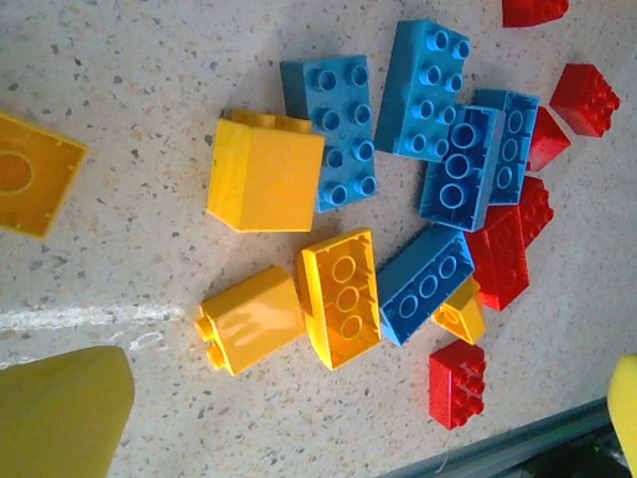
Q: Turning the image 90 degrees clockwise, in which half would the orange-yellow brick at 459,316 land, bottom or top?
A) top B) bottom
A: B) bottom
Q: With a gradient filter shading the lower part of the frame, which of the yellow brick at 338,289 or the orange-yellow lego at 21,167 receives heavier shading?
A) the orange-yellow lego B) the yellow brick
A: B) the yellow brick
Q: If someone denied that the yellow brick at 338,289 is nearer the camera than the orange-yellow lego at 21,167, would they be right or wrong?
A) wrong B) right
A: B) right
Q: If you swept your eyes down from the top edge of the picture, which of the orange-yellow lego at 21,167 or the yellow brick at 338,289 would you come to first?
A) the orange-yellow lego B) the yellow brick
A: A) the orange-yellow lego
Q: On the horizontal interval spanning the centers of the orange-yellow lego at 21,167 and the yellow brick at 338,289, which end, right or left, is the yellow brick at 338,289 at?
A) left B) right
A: B) right
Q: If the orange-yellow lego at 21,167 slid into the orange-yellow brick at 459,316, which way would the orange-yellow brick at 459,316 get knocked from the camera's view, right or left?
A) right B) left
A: A) right
